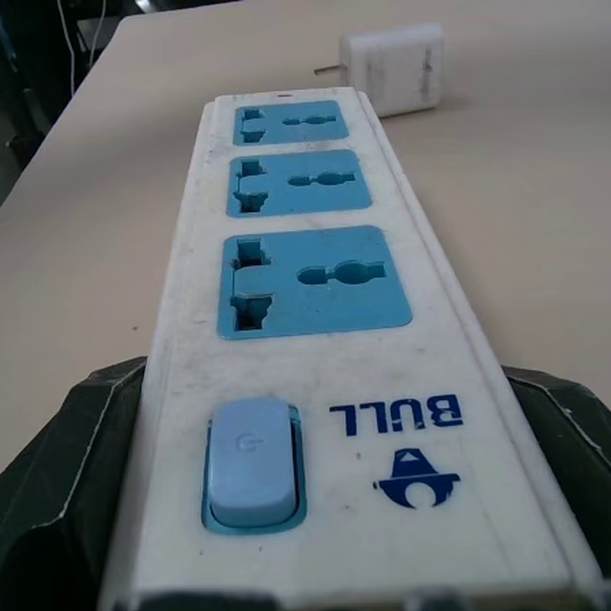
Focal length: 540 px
In reality, the pale blue rocker switch near (249, 461) is one centimetre wide.
Measured from the camera, the pale blue rocker switch near (249, 461) is seven centimetres away.
